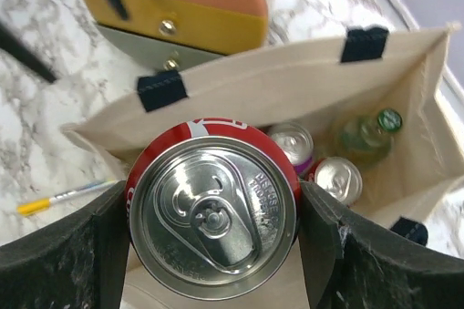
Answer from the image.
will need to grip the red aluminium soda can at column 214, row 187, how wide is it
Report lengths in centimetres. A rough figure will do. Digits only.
6

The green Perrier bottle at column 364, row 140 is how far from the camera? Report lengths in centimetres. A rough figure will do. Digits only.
40

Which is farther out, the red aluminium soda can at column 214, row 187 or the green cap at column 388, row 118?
green cap

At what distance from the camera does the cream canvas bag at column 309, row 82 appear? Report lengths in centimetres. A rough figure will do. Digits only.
34

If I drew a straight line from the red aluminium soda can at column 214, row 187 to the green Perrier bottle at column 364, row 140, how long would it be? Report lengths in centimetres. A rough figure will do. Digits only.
33

